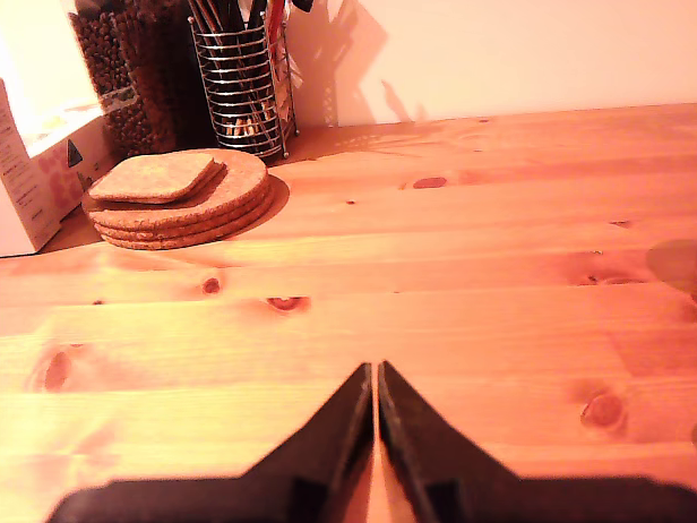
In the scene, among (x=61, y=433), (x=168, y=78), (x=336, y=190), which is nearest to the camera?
(x=61, y=433)

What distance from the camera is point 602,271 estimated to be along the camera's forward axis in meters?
0.331

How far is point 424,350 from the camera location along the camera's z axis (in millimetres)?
303

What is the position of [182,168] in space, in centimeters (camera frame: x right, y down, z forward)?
(-14.9, -8.4, 46.1)

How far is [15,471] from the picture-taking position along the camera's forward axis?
28.0cm

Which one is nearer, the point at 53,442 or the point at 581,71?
the point at 53,442

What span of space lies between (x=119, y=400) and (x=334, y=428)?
265mm

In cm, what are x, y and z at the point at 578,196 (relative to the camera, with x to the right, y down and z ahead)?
(18.3, -5.2, 40.7)

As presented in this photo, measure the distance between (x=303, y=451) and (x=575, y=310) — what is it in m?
0.265

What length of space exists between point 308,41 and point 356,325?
0.415 meters

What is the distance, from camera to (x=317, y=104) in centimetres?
65.1

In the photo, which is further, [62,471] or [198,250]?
[198,250]

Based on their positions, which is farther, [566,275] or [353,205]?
[353,205]

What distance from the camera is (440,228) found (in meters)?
0.407

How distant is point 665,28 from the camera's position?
1.998 feet

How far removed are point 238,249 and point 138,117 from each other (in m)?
0.203

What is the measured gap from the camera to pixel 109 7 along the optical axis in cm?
47.1

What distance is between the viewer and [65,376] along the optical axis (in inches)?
13.32

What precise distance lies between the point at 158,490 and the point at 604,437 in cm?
23.8

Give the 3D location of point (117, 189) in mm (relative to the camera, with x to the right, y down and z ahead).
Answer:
(-196, -61, 437)

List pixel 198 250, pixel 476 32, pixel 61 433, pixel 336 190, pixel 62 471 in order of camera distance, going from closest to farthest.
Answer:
pixel 62 471 → pixel 61 433 → pixel 198 250 → pixel 336 190 → pixel 476 32

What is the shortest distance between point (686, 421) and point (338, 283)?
0.723 feet

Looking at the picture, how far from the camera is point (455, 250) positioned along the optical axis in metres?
0.378
